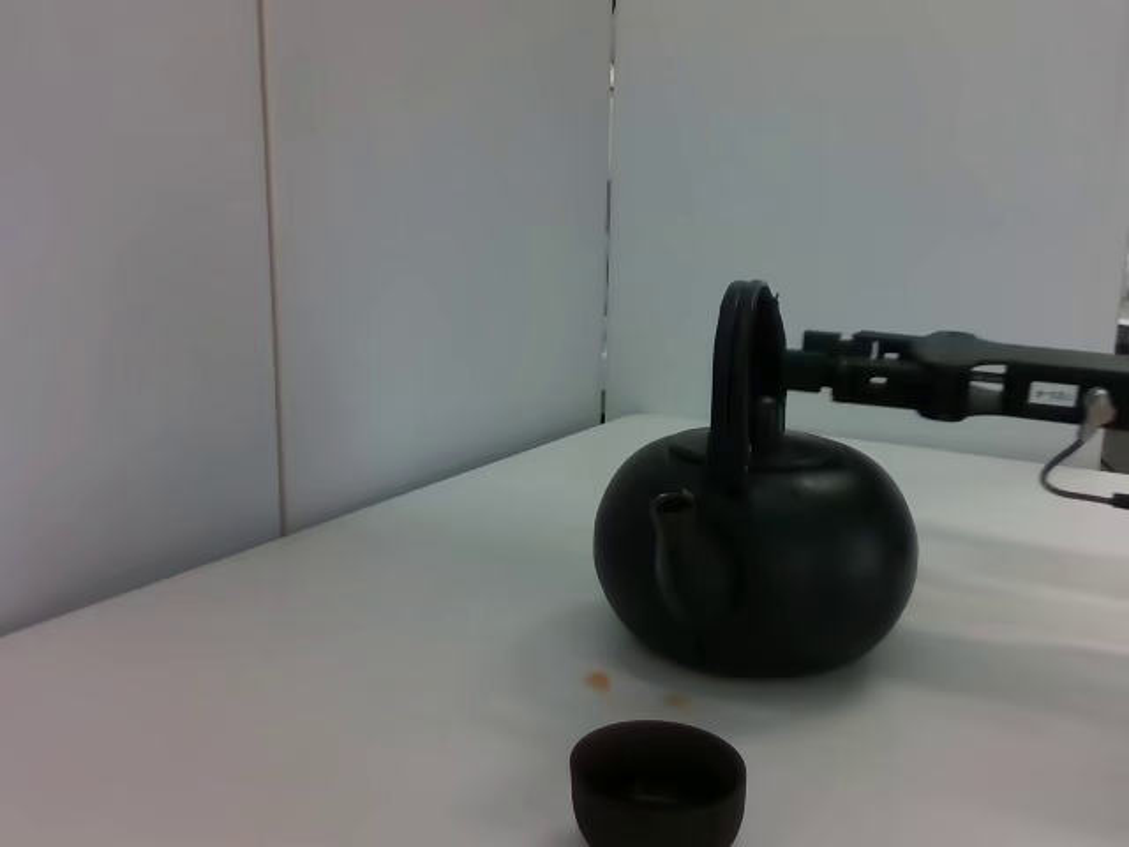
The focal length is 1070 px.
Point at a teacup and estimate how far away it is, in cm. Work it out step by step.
Pixel: (657, 784)
Edge pixels: (570, 783), (745, 783)
Apparent size = 745 - 570 = 175 px
Real size: about 4.9 cm
Depth = focal length * real size / apparent size = 1070 * 4.9 / 175 = 30.0 cm
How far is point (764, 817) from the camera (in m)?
0.341
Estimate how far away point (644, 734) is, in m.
0.330
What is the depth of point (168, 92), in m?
0.517
